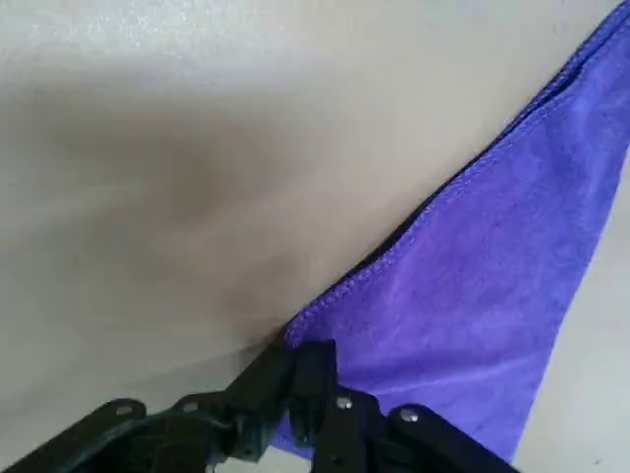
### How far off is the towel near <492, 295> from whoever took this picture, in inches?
8.0 in

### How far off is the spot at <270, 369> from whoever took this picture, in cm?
12.1 cm

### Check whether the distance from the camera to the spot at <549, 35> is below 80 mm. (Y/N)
N

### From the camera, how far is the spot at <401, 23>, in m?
0.133 m

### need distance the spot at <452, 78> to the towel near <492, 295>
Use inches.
4.5 in

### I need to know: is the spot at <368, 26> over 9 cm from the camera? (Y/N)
Y

